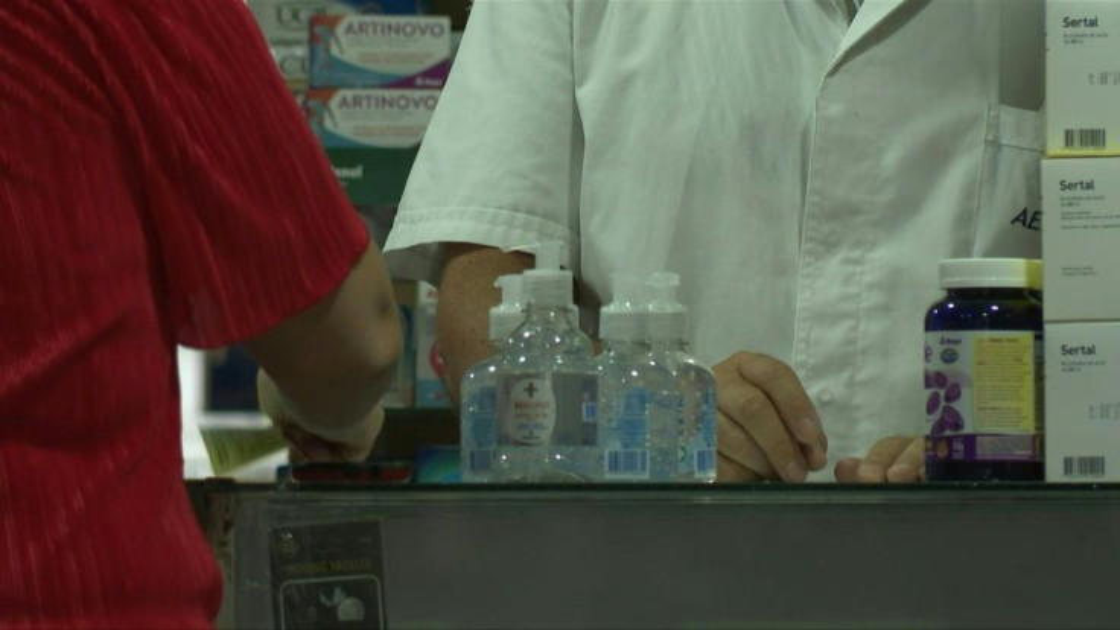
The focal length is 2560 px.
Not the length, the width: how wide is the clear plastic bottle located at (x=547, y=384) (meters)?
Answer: 0.06 m
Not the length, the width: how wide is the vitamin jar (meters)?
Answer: 0.07 m
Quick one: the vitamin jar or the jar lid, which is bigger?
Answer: The vitamin jar
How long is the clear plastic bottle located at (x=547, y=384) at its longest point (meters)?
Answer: 0.15 m
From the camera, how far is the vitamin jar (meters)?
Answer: 1.58 m
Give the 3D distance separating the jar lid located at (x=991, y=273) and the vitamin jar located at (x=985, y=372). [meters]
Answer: 0.07 m
